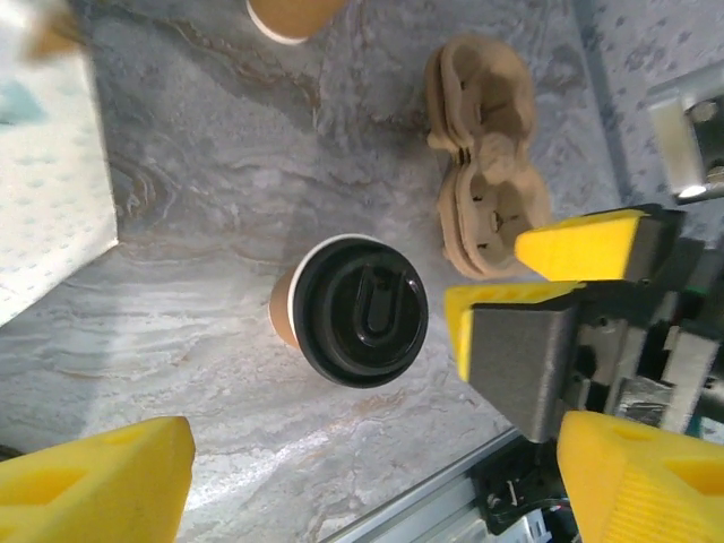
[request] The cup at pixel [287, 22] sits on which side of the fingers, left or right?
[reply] left
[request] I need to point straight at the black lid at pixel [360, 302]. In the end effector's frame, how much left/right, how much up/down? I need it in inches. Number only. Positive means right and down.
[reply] (-0.3, 2.1)
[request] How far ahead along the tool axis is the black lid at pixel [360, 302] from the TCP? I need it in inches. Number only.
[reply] 6.0
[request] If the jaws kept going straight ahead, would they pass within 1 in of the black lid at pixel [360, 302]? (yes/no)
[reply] no
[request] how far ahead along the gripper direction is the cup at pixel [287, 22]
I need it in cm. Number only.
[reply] 31.5
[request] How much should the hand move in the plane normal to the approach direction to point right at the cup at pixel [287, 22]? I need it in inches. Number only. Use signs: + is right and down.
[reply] (-2.6, -3.9)
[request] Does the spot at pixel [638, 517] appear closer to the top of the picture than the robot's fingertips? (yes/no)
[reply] no
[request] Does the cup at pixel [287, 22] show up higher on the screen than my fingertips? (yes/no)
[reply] yes
